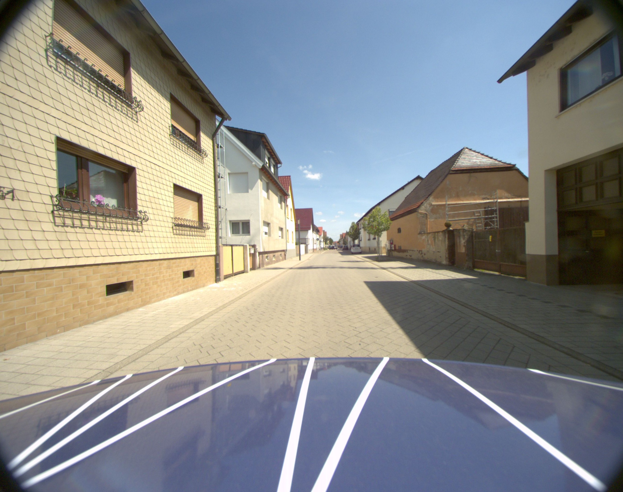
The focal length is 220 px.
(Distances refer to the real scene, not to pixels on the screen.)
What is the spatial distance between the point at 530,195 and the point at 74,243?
12318 mm

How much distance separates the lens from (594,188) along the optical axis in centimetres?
584

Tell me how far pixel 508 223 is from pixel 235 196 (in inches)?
783

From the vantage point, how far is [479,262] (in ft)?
34.9

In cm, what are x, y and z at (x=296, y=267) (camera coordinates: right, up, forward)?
(-122, -148, 1661)

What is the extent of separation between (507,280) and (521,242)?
59.9 inches

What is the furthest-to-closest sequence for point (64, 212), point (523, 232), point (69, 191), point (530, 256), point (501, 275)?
point (501, 275), point (523, 232), point (530, 256), point (69, 191), point (64, 212)

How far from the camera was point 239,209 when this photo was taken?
1482cm

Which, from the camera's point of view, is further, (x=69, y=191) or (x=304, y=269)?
(x=304, y=269)

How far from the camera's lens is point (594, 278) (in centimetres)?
669

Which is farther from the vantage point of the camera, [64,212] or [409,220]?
[409,220]

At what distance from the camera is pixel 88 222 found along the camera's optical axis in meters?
4.32

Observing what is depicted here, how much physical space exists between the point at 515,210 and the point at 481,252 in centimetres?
951

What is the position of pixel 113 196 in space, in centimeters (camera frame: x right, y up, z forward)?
(-499, 131, 546)

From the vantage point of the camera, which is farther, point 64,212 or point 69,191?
point 69,191

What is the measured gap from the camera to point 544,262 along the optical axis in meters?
6.93

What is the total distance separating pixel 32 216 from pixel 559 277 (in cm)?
1280

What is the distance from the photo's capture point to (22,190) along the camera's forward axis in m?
3.48

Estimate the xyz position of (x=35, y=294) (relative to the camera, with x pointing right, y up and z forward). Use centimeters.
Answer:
(-460, -77, 363)

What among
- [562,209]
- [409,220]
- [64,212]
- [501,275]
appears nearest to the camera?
[64,212]

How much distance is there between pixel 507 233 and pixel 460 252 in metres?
2.96

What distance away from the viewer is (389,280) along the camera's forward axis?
9313 millimetres

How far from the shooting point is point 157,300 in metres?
6.16
